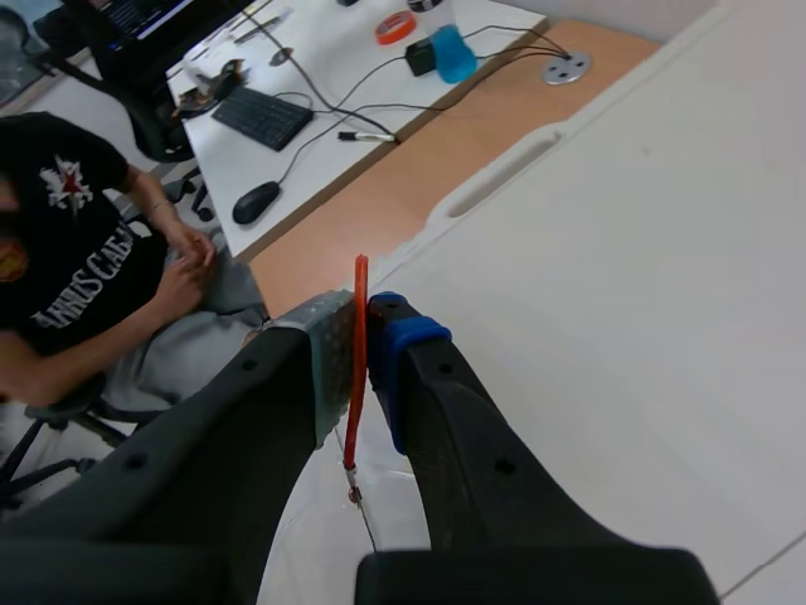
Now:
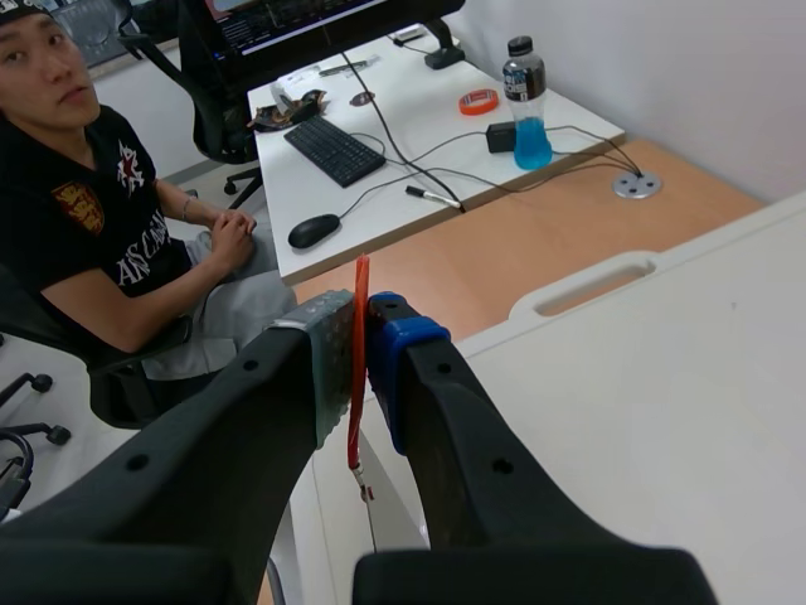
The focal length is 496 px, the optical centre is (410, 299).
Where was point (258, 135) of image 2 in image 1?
[187, 122]
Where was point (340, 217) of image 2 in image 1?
[279, 182]
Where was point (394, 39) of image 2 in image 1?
out of view
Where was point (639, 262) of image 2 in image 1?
[547, 137]
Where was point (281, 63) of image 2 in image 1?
[183, 38]
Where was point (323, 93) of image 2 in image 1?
[240, 62]
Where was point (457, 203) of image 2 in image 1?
[391, 136]
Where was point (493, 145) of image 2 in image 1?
[415, 68]
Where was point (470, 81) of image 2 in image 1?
[383, 7]
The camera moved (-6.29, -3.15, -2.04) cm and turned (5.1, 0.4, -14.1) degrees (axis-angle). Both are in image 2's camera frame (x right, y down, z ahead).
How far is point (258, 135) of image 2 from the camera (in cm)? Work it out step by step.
In image 1: (187, 122)
Lens distortion: small
With the camera's turn undone = (187, 122) rotated by (-5.1, -0.4, 14.1) degrees = (233, 122)
Shift in x = 233 - 258 = -25 px
Pixels from centre = 233 - 410 = -177 px
Depth = (focal length * move right - pixels from centre * move ahead) / shift = (496 * (-6.29) - (-177) * (-2.04)) / (-25) = (-3119.84 - 361.08) / (-25) = -3480.92 / (-25) = 139.2 cm
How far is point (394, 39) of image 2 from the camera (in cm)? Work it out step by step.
In image 1: out of view, so can't triangulate
Depth: about 160.0 cm
